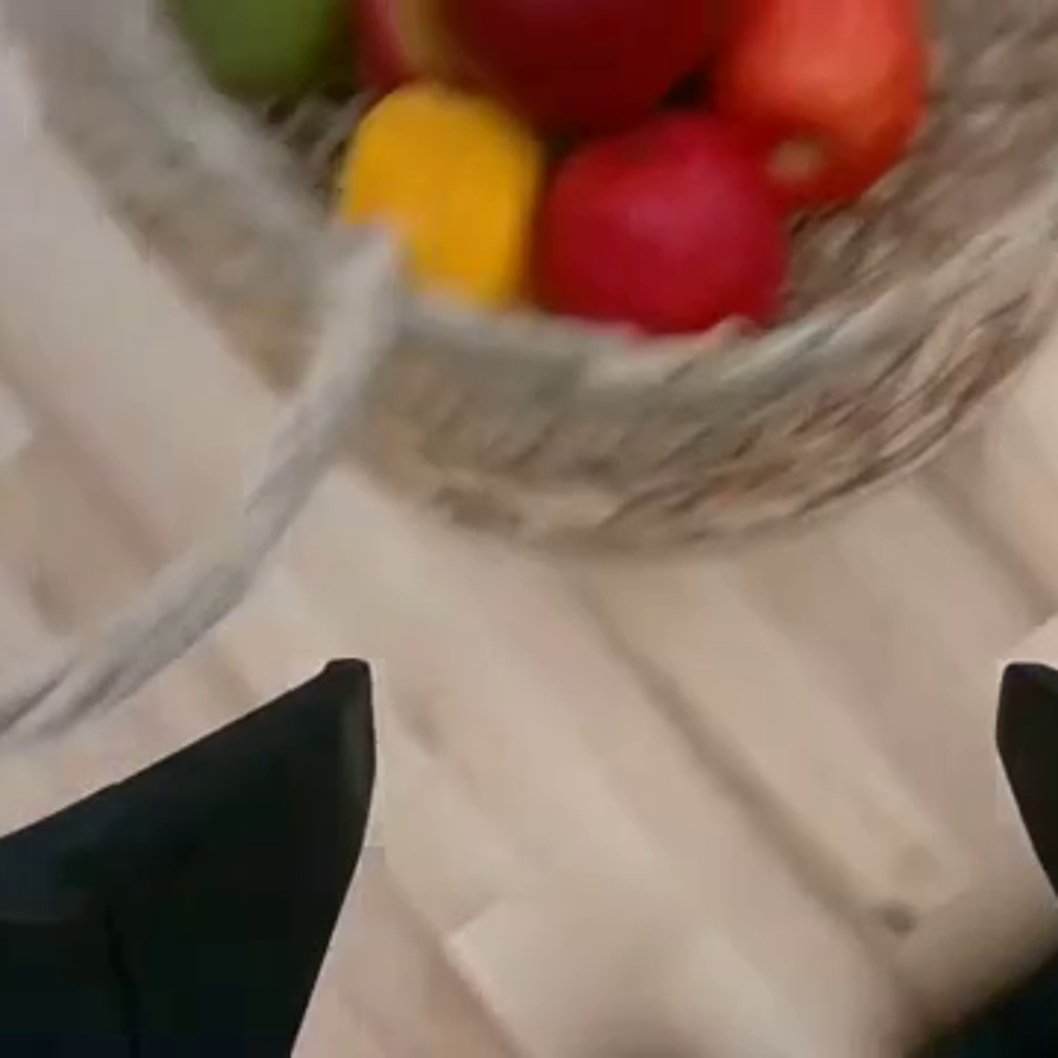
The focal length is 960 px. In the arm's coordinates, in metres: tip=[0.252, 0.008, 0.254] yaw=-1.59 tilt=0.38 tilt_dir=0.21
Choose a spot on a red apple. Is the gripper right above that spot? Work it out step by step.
Red apple: pixel (662, 245)
Going straight down, the gripper lands at: (705, 591)
Error right in the picture ≈ -0.012 m
Error up in the picture ≈ 0.105 m
Picture right, in the arm's axes = (cos(yaw), sin(yaw)) = (cos(-1.59), sin(-1.59)) = (-0.019, -1.000)
Picture up, in the arm's axes = (-sin(yaw), cos(yaw)) = (1.000, -0.019)
Move = error right × picture right + error up × picture up = -0.012 × (-0.019, -1.000) + 0.105 × (1.000, -0.019) = (0.105, 0.010) m
Target = tip + move = (0.252, 0.008) + (0.105, 0.010) = (0.357, 0.018) m
Distance to move = √(0.105² + 0.010²) = 0.105 m
Lined up (within 0.02 m)? 0.105 ≥ 0.02, so no
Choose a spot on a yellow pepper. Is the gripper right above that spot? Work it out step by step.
Yellow pepper: pixel (439, 180)
Going straight down, the gripper lands at: (705, 591)
Error right in the picture ≈ -0.081 m
Error up in the picture ≈ 0.129 m
Picture right, in the arm's axes = (cos(yaw), sin(yaw)) = (cos(-1.59), sin(-1.59)) = (-0.019, -1.000)
Picture up, in the arm's axes = (-sin(yaw), cos(yaw)) = (1.000, -0.019)
Move = error right × picture right + error up × picture up = -0.081 × (-0.019, -1.000) + 0.129 × (1.000, -0.019) = (0.131, 0.079) m
Target = tip + move = (0.252, 0.008) + (0.131, 0.079) = (0.383, 0.087) m
Distance to move = √(0.131² + 0.079²) = 0.153 m
Lined up (within 0.02 m)? 0.153 ≥ 0.02, so no
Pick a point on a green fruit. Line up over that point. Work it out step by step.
Green fruit: pixel (271, 45)
Going straight down, the gripper lands at: (705, 591)
Error right in the picture ≈ -0.145 m
Error up in the picture ≈ 0.185 m
Picture right, in the arm's axes = (cos(yaw), sin(yaw)) = (cos(-1.59), sin(-1.59)) = (-0.019, -1.000)
Picture up, in the arm's axes = (-sin(yaw), cos(yaw)) = (1.000, -0.019)
Move = error right × picture right + error up × picture up = -0.145 × (-0.019, -1.000) + 0.185 × (1.000, -0.019) = (0.188, 0.141) m
Target = tip + move = (0.252, 0.008) + (0.188, 0.141) = (0.440, 0.149) m
Distance to move = √(0.188² + 0.141²) = 0.235 m
Lined up before the move (within 0.02 m)? 0.235 ≥ 0.02, so no
